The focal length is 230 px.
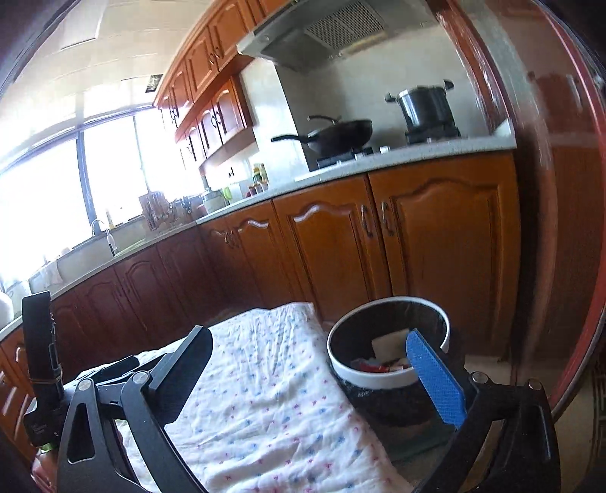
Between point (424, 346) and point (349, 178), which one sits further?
point (349, 178)

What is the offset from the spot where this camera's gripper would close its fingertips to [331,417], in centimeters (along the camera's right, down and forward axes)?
(3.0, 16.8, 12.4)

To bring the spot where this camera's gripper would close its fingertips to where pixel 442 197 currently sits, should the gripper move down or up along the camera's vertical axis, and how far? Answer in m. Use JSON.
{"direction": "up", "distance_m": 0.211}

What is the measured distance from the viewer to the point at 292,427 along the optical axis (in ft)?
0.83

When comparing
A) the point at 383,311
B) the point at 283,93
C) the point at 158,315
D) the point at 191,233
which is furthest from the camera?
the point at 191,233

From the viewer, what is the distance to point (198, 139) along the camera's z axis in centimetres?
162.5

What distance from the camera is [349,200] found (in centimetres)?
75.0

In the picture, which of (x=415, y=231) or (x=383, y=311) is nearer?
(x=383, y=311)

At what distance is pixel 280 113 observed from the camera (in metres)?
1.09

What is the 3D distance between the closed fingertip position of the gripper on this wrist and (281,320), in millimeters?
424

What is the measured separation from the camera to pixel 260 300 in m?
1.42

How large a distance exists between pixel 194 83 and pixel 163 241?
1.20 meters

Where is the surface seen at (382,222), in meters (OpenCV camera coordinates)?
(0.238, -0.119, 0.710)

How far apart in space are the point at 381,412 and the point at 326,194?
691 mm

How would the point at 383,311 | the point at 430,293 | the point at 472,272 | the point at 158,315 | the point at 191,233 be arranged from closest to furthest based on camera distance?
the point at 383,311, the point at 472,272, the point at 430,293, the point at 158,315, the point at 191,233

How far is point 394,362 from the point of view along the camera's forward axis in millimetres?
412

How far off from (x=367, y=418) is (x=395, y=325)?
20.7 centimetres

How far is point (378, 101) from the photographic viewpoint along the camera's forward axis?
38.57 inches

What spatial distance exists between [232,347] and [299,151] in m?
1.02

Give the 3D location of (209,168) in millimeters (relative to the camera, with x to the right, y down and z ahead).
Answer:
(-969, -903, 2030)

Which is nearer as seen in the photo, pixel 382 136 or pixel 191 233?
pixel 382 136

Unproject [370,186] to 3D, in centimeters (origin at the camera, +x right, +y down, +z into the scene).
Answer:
(19.8, -23.1, 68.7)

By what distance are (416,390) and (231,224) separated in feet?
4.05

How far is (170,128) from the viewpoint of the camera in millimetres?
1652

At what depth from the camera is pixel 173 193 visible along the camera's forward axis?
195.2 cm

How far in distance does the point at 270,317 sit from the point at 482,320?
683 mm

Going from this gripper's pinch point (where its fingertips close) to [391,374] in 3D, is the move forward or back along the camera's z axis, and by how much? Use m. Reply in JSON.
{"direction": "forward", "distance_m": 0.128}
